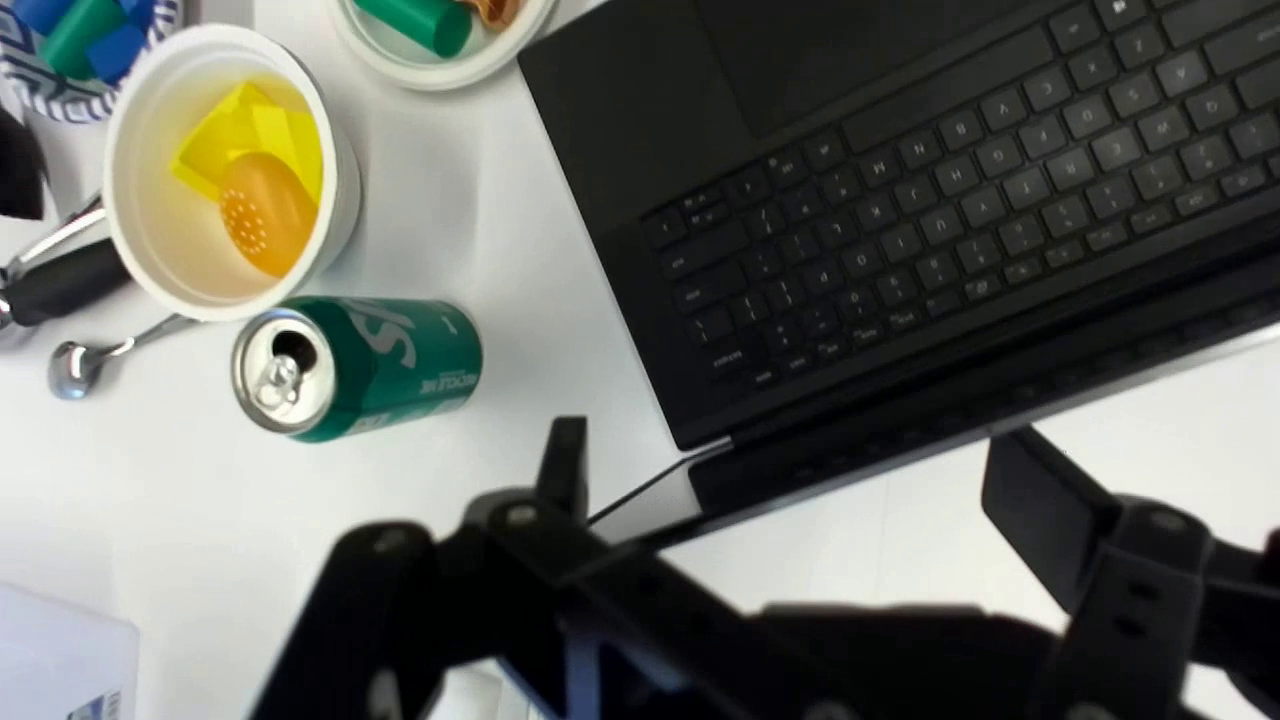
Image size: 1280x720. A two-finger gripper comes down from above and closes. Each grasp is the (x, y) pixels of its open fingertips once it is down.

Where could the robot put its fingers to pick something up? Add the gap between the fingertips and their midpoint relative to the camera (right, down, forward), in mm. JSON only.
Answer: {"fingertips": [[321, 272], [352, 458]], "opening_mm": 86, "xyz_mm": [-140, 2, 334]}

